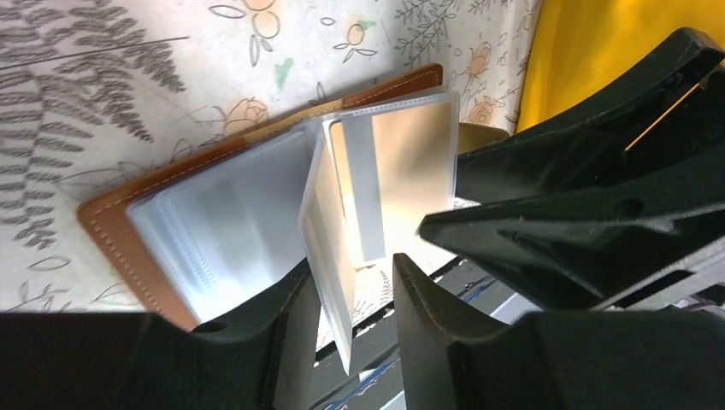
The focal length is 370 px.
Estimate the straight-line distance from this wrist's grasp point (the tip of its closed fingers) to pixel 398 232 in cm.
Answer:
5.9

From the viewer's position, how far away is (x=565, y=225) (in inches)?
5.39

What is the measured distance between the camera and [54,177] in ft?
0.35

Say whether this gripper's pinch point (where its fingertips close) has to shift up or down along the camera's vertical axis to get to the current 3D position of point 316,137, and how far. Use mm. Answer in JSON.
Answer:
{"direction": "up", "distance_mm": 48}

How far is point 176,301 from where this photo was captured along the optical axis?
0.15 metres

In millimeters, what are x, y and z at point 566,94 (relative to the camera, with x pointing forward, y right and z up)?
(229, 127, 72)

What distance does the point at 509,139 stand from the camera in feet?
0.56

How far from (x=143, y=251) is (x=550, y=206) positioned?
0.15 m

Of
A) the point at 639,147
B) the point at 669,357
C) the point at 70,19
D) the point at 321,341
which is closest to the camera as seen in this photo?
the point at 669,357

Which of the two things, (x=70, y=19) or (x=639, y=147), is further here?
(x=639, y=147)

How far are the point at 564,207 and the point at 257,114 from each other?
120 millimetres

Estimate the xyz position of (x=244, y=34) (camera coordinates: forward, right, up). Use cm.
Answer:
(12.2, -4.0, 5.8)

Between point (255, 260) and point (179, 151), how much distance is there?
2.18 inches

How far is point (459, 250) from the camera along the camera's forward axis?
0.17 metres

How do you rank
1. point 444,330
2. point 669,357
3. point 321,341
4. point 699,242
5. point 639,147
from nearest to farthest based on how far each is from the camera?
1. point 669,357
2. point 444,330
3. point 699,242
4. point 639,147
5. point 321,341

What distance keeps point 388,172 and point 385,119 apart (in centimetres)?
2.8

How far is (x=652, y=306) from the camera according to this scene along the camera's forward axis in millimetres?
150

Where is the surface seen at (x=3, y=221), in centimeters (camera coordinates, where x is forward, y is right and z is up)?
(10.3, -10.2, -0.4)

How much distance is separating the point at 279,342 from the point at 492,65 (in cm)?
20.5

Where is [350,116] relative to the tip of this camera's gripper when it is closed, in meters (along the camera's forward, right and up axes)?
(0.004, -0.003, 0.057)

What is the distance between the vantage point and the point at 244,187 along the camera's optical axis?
14.0cm

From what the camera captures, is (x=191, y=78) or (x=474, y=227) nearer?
(x=191, y=78)

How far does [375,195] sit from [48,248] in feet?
0.41

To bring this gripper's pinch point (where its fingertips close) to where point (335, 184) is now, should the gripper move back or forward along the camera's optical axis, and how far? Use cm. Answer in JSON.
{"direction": "forward", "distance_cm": 2.1}

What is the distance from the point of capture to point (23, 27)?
0.294 ft

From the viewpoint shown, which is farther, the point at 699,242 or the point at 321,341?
the point at 321,341

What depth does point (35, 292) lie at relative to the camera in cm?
11.6
